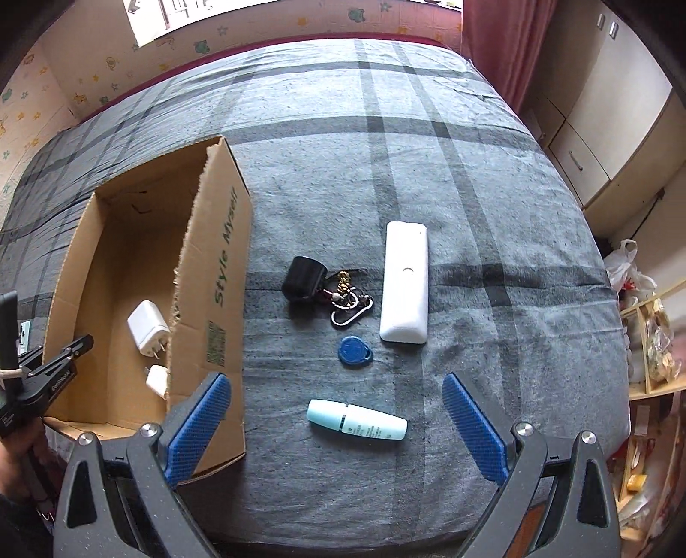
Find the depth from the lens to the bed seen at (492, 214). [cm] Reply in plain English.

The bed seen at (492, 214) has a depth from the camera of 30.0cm.

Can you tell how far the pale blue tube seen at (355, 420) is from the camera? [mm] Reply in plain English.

From the lens, the pale blue tube seen at (355, 420) is about 206mm away.

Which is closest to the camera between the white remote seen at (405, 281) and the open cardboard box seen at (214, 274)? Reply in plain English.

Of the white remote seen at (405, 281) and the open cardboard box seen at (214, 274), nearest the camera position is the open cardboard box.

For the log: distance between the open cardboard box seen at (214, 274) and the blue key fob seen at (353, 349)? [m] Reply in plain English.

The open cardboard box seen at (214, 274) and the blue key fob seen at (353, 349) sit about 0.142m from each other.

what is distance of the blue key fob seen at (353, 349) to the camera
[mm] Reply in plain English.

The blue key fob seen at (353, 349) appears at a camera distance of 246mm.

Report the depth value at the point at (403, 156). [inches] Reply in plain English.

The camera sees the point at (403, 156) at a depth of 13.5in.

